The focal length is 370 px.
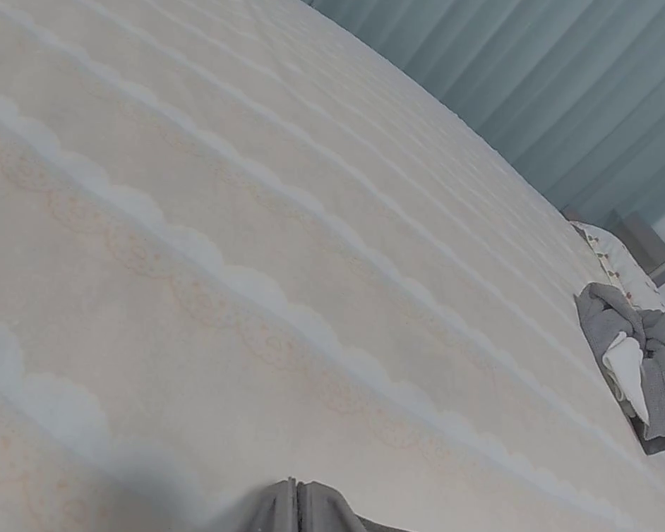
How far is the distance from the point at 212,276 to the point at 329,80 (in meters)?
0.367

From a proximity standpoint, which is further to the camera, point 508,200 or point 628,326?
point 508,200

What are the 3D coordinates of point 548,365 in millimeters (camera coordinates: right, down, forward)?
(179, 77, 272)

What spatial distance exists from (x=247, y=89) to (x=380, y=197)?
12.9cm

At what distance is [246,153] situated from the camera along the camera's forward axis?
19.9 centimetres

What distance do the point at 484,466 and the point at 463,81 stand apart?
4.689 feet

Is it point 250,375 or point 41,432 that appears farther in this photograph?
point 250,375

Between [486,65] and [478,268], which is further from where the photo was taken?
[486,65]

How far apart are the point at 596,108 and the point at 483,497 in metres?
1.605

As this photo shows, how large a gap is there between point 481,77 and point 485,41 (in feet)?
0.433

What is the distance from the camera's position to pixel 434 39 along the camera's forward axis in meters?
1.204

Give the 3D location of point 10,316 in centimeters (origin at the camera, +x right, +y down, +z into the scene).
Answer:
(-8.8, 1.2, 7.8)

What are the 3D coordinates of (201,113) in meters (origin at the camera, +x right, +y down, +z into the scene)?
(-0.076, -0.091, 0.201)

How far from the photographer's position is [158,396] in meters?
0.091

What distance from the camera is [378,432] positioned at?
12.8 cm

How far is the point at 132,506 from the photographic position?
0.068 metres

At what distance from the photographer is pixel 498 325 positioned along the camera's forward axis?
0.831 ft

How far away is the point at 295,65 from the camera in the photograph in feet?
1.247

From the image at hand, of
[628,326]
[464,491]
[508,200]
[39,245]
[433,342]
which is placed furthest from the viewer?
[508,200]

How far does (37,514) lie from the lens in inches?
2.14

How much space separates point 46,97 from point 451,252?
27.9cm

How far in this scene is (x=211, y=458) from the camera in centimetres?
8.8

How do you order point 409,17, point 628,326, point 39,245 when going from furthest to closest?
1. point 409,17
2. point 628,326
3. point 39,245
